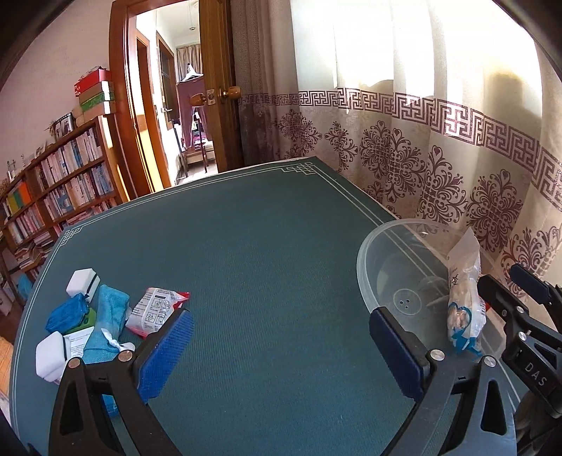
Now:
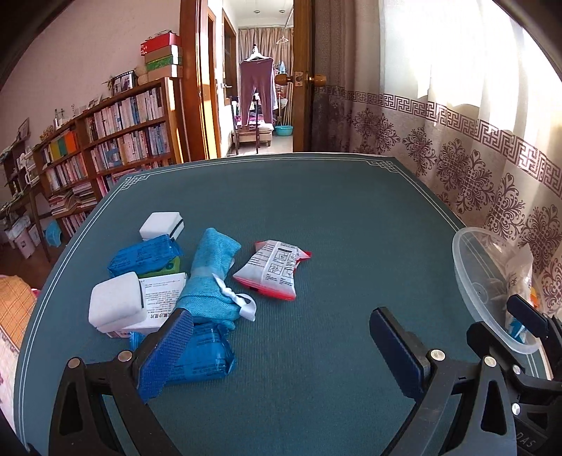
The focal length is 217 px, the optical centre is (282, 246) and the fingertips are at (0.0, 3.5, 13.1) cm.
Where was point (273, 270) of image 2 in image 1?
[148, 319]
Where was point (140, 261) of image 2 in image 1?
[63, 320]
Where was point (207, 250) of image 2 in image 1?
[101, 306]
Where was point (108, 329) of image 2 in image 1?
[51, 379]
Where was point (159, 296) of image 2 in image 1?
[79, 349]
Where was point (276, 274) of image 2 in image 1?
[151, 322]
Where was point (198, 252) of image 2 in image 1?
[98, 308]
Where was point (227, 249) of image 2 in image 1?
[117, 302]
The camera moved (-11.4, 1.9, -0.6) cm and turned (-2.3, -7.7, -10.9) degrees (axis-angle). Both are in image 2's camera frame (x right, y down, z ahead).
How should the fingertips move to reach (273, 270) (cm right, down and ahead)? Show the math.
In image 1: (148, 319)
Lens distortion: too large to triangulate
Depth ≈ 20.9 cm
Right of the camera = (x - centre x) · depth / focal length = (273 - 282) · 20.9 / 217 = -0.9 cm
Down from the camera = (y - centre y) · depth / focal length = (270 - 246) · 20.9 / 217 = 2.3 cm
From the fingertips = (right, down, depth) - fingertips = (-0.9, 2.3, 20.9) - (0.0, 3.5, 13.1) = (-0.9, -1.2, 7.8) cm
Would closing now pinch that exact spot? no
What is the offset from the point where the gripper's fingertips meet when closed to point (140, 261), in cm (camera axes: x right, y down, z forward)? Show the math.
In image 1: (63, 320)
Lens distortion: too large to triangulate
Depth ≈ 19.8 cm
Right of the camera ≈ -15.4 cm
Down from the camera ≈ 1.6 cm
From the fingertips = (right, down, depth) - fingertips = (-15.4, 1.6, 19.8) - (0.0, 3.5, 13.1) = (-15.4, -1.9, 6.7) cm
Would closing now pinch that exact spot? no
